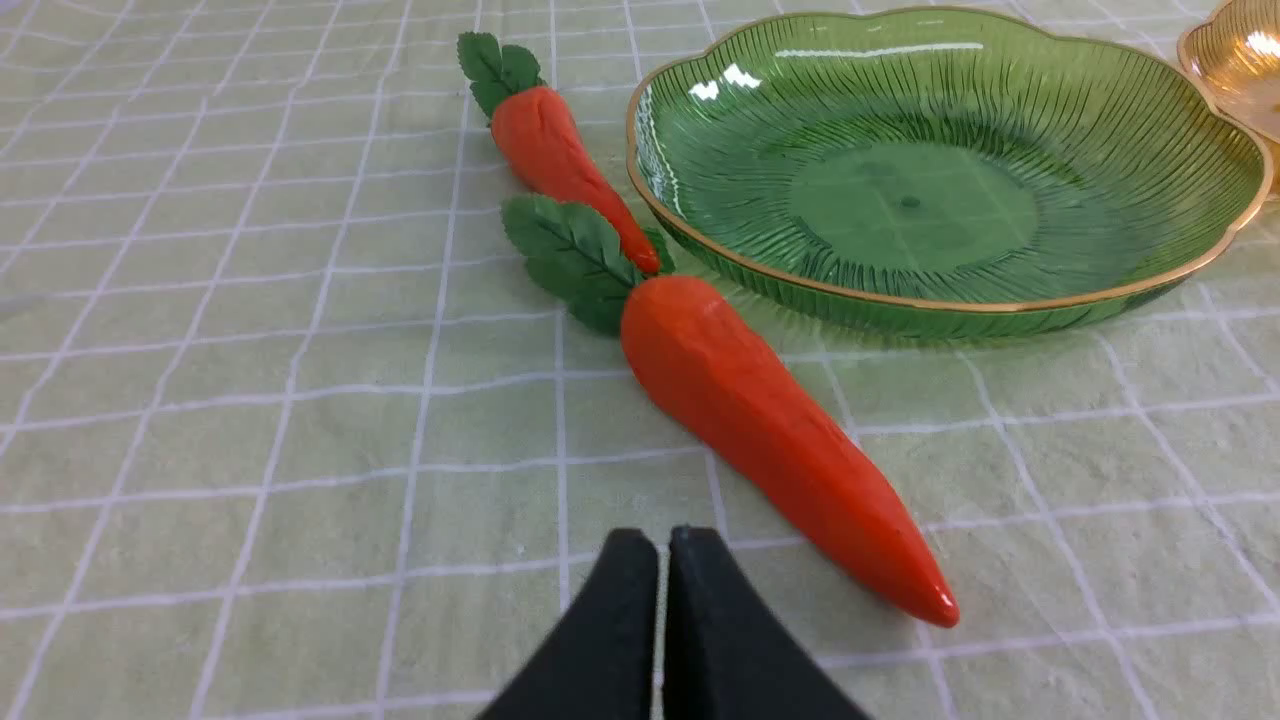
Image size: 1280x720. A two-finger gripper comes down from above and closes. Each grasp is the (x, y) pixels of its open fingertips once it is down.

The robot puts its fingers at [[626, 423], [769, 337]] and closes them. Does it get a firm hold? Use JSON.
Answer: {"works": false, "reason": "blocked"}

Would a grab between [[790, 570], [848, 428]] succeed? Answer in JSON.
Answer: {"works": true}

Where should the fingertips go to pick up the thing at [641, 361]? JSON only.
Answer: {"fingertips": [[688, 476], [839, 413]]}

